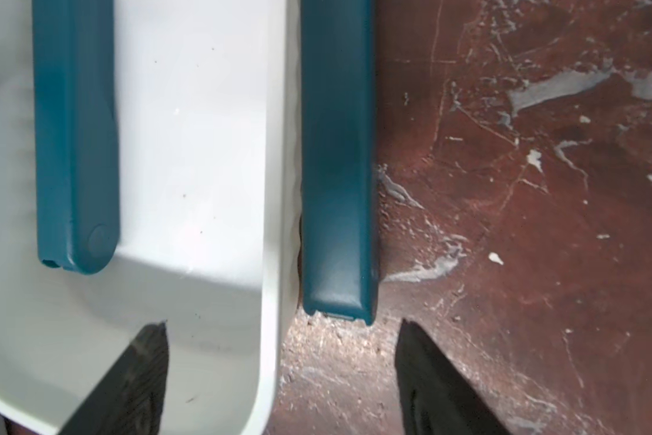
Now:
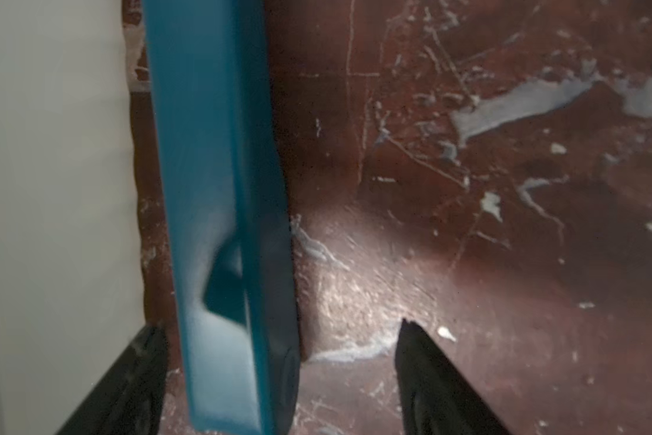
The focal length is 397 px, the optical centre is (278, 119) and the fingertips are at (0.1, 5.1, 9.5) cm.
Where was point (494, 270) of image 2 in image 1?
[535, 209]
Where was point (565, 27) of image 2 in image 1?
[592, 35]
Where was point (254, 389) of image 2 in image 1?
[358, 287]
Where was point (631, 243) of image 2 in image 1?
[637, 189]
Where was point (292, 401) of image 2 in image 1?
[375, 305]
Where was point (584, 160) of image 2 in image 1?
[603, 128]
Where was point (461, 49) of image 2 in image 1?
[517, 47]
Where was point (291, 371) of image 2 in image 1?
[374, 284]
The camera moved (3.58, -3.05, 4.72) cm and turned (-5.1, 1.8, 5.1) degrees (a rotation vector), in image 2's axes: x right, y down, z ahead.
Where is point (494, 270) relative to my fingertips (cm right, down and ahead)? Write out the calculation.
Match in image 1: (535, 209)
Lens distortion: small
Without the rotation = (535, 209) rotated by (5.1, -1.8, -5.1) degrees = (520, 149)
Shift in y = 149 − 270 = -121 px
Pixels from centre = 149 − 119 = 30 px
Depth = (focal length × move down − pixels from centre × move ahead) ÷ shift = (397 × (-3.05) − 30 × 4.72) ÷ (-121) = (-1210.85 − 141.6) ÷ (-121) = -1352.45 ÷ (-121) = 11.2 cm
Right of the camera ≈ 6.1 cm
Down from the camera ≈ 4.0 cm
Offset = (right, down, depth) − fingertips = (6.1, 4.0, 11.2) − (0.1, 5.1, 9.5) = (6.0, -1.1, 1.7) cm
Between the fingers? no
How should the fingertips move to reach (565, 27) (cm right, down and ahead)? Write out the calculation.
Match in image 1: (592, 35)
Lens distortion: small
Without the rotation = (592, 35) rotated by (5.1, -1.8, -5.1) degrees = (570, -28)
Shift in y = -28 − 27 = -55 px
Pixels from centre = -28 − 119 = -147 px
Depth = (focal length × move down − pixels from centre × move ahead) ÷ shift = (397 × (-3.05) − (-147) × 4.72) ÷ (-55) = (-1210.85 − (-693.84)) ÷ (-55) = -517.01 ÷ (-55) = 9.4 cm
Right of the camera ≈ 6.8 cm
Down from the camera ≈ -2.0 cm
Offset = (right, down, depth) − fingertips = (6.8, -2.0, 9.4) − (0.1, 5.1, 9.5) = (6.7, -7.1, -0.1) cm
Between the fingers? no
